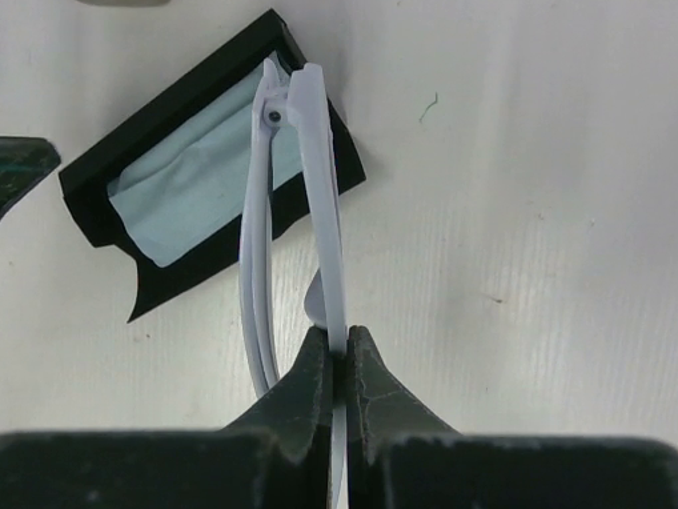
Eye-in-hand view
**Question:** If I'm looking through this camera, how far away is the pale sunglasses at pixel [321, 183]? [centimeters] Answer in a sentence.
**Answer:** From the lens, the pale sunglasses at pixel [321, 183] is about 9.5 cm away.

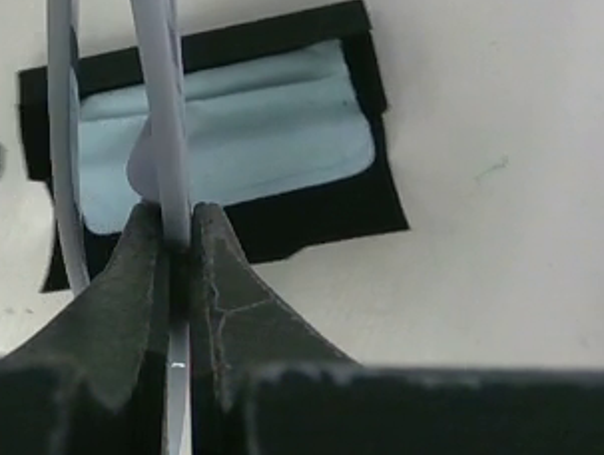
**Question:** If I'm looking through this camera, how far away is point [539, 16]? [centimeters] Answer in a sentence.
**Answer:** From the lens, point [539, 16] is about 36.5 cm away.

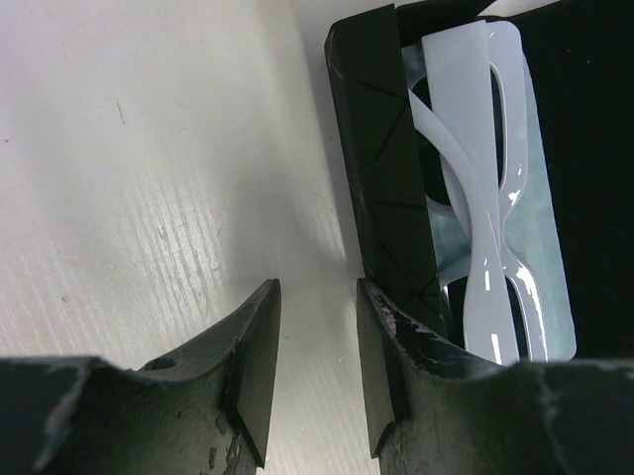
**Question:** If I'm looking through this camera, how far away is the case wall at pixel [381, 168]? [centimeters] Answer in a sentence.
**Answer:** From the lens, the case wall at pixel [381, 168] is about 12.0 cm away.

